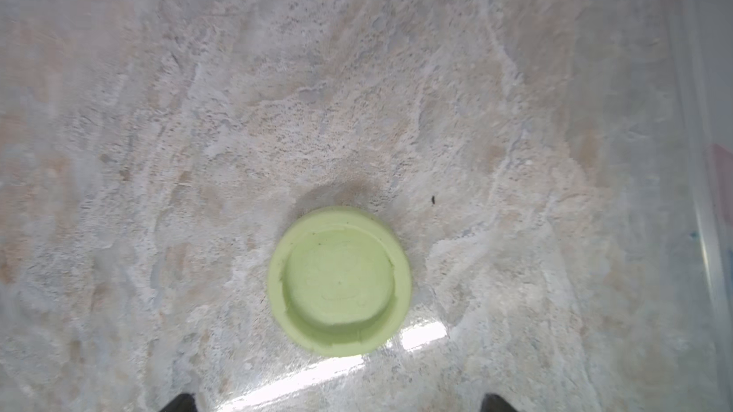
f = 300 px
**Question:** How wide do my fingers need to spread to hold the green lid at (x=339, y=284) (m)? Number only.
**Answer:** 0.078

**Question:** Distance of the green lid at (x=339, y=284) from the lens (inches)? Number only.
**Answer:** 6.9

